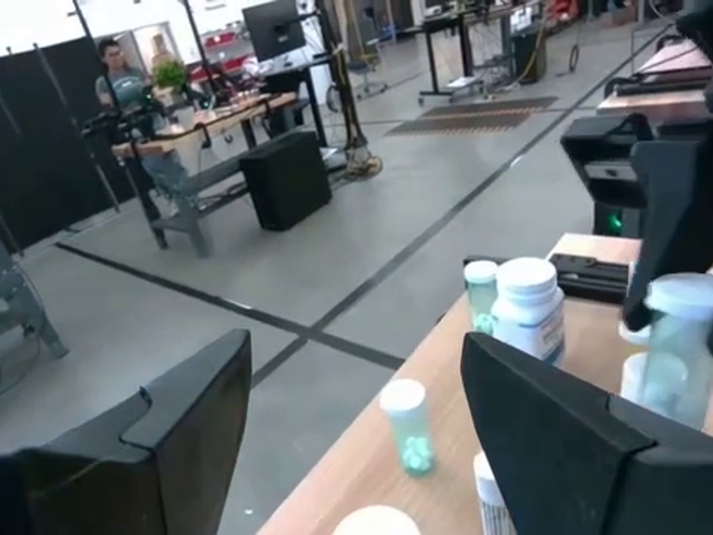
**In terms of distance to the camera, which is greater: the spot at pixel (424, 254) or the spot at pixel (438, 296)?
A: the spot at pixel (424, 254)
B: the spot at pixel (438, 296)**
A

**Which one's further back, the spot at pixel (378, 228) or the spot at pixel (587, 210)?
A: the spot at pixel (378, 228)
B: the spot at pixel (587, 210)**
A

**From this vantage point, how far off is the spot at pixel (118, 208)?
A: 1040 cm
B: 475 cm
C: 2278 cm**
B

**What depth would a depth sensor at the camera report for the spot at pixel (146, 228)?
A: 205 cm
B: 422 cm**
B

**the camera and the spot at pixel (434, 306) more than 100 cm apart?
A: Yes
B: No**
A

